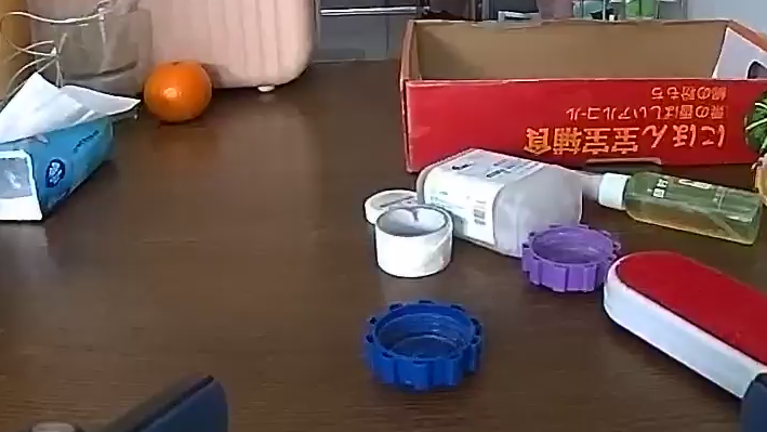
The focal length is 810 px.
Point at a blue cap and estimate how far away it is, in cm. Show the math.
Pixel: (422, 347)
Edges: (362, 345), (483, 345)
Apparent size = 483 - 362 = 121 px
Actual size ≈ 5.4 cm
Distance = focal length × actual size / apparent size = 810 × 5.4 / 121 = 36.1 cm
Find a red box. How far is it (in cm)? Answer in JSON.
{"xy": [566, 92], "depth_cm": 58.1}
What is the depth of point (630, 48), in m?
0.803
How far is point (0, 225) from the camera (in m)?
0.514
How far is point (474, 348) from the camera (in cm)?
36.7
